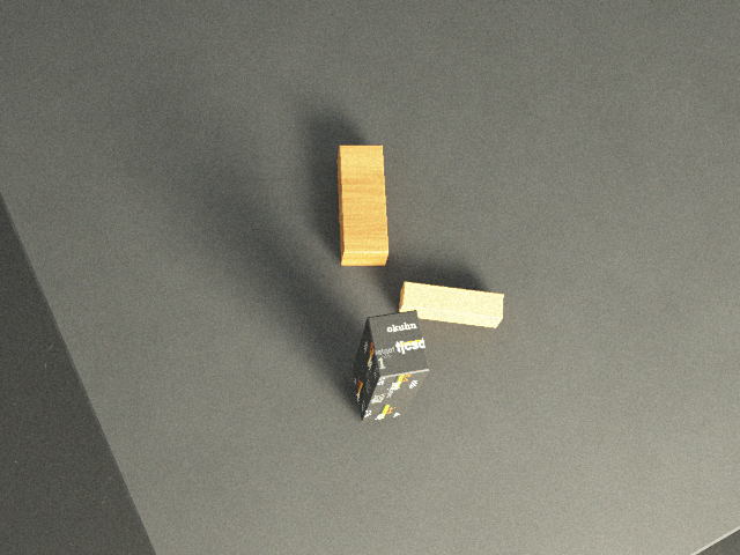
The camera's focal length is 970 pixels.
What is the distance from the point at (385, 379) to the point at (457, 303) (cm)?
approximately 13 cm
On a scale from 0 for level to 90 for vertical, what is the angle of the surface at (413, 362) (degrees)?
approximately 0 degrees
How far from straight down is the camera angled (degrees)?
approximately 21 degrees
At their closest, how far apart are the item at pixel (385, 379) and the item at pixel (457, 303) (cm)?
approximately 3 cm
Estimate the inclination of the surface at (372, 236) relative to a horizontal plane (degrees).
approximately 0 degrees
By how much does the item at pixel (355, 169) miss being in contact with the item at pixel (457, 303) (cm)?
approximately 2 cm
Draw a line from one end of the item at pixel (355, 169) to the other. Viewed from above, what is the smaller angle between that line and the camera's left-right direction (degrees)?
approximately 87 degrees
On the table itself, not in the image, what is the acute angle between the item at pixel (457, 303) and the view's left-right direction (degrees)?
approximately 6 degrees
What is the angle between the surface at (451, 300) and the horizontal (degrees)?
approximately 0 degrees
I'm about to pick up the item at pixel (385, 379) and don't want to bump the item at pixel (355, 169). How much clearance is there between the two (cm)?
approximately 7 cm
